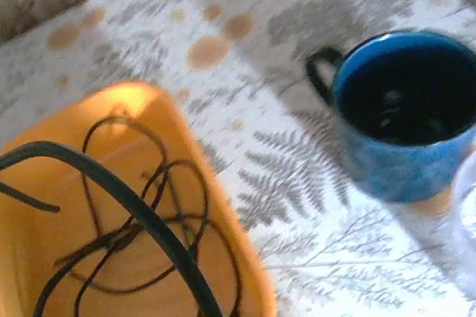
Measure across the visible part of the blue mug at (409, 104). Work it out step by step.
Actual size ≈ 10.8 cm
Opposite edges: (382, 35), (442, 189)
Size in the image = √((442 - 382)² + (189 - 35)²) = 165 px
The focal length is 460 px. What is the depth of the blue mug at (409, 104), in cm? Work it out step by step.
Depth = focal length × actual size / size in the image = 460 × 10.8 / 165 = 30.1 cm
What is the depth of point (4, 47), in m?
0.536
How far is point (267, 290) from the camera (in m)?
0.254
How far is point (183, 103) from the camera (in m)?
0.423
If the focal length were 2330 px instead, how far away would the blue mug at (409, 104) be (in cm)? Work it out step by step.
Depth = focal length × actual size / size in the image = 2330 × 10.8 / 165 = 152.5 cm
